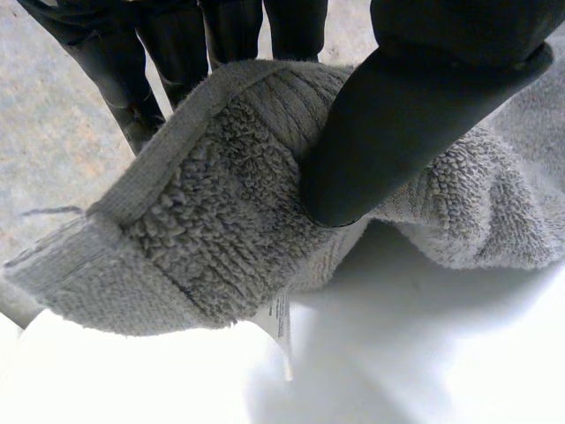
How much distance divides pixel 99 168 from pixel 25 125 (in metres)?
0.12

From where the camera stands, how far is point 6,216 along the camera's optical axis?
0.55m

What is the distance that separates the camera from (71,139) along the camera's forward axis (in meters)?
0.56

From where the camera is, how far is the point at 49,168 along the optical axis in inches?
22.11

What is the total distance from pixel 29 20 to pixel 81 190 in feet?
0.85

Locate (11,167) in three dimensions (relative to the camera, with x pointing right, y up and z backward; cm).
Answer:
(-42.7, 7.5, -54.0)

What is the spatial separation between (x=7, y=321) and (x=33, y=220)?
16.9cm

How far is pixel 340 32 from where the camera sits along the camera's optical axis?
72.5cm

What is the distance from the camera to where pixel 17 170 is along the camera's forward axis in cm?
54.4

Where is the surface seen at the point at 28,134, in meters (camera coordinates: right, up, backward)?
(-0.400, 0.126, -0.539)

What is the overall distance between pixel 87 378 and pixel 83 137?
15.41 inches

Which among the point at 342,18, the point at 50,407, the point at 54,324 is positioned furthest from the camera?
the point at 342,18

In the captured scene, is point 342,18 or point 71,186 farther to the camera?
point 342,18

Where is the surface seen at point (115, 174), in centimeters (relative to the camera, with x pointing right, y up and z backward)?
(-29.5, 7.1, -60.6)

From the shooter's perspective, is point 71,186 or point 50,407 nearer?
point 50,407

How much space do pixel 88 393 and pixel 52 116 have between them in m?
0.43

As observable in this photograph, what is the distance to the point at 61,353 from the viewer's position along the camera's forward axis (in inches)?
16.94

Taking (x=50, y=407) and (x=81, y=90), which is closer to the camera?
(x=50, y=407)

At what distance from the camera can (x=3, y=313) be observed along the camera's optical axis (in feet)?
1.87

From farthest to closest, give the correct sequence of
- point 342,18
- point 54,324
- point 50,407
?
point 342,18, point 54,324, point 50,407

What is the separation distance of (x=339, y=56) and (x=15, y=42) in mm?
570

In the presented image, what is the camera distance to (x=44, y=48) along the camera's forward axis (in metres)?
0.52

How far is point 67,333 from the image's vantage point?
470 mm
